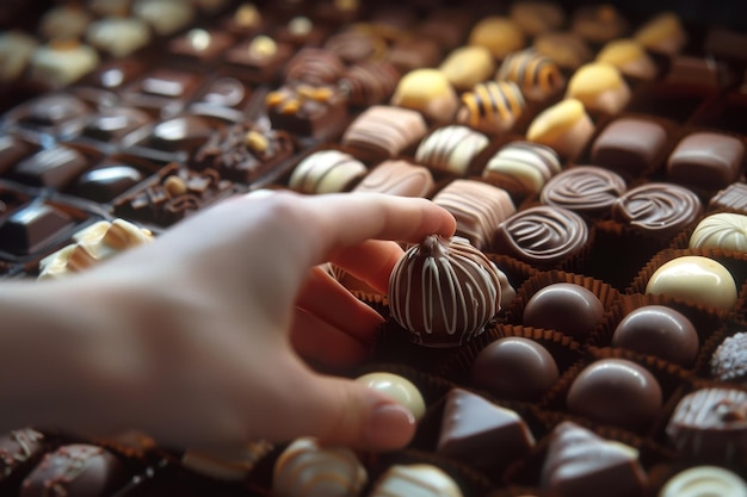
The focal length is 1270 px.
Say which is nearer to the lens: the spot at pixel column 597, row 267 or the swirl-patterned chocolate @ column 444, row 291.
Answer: The swirl-patterned chocolate @ column 444, row 291.
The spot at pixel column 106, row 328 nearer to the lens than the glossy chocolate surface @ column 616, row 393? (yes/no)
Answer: Yes.
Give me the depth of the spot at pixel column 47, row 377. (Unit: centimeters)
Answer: Around 26.3 cm.
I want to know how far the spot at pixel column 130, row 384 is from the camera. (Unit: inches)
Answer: Around 10.5 in.
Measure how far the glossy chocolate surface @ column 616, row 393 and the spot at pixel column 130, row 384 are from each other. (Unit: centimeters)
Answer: Around 13.0 cm.
